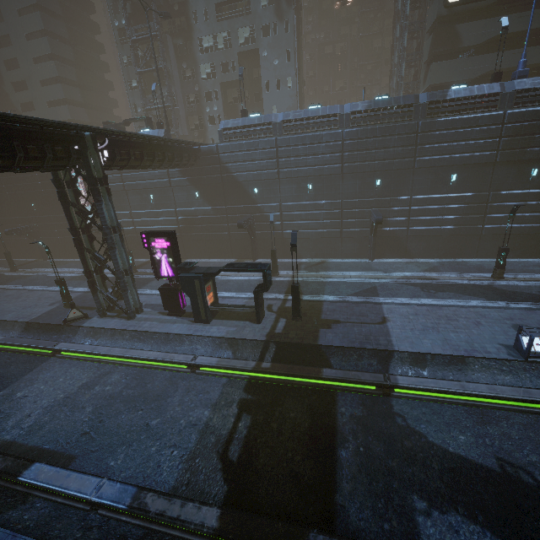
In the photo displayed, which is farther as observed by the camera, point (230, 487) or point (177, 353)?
point (177, 353)

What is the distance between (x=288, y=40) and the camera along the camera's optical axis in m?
33.9

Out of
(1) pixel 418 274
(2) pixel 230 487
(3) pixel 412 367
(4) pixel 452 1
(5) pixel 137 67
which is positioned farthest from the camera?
(5) pixel 137 67

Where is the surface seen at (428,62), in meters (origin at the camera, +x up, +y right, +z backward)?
(24.62, 18.80, -32.09)

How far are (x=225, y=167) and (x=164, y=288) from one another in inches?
581

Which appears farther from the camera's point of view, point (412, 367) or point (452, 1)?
point (452, 1)

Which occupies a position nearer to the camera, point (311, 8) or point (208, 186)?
point (208, 186)

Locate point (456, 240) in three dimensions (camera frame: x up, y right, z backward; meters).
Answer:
(2.67, 17.08, -24.78)

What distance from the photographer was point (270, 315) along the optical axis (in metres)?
18.2

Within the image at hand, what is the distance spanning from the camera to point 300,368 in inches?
540

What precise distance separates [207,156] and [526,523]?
30394 mm

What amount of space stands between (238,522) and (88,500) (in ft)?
16.8

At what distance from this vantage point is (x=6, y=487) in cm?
995

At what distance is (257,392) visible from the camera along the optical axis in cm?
1338

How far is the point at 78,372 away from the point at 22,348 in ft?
20.4

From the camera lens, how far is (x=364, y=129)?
23.2 metres

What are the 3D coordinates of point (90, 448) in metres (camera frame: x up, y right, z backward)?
(-7.45, -7.49, -11.27)

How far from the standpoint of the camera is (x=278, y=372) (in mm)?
13594

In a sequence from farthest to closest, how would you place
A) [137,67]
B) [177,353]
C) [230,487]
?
[137,67], [177,353], [230,487]

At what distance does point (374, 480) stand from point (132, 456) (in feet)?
30.2

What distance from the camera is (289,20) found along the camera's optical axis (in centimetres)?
3319

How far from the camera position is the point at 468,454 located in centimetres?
985

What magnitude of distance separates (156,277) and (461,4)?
1548 inches
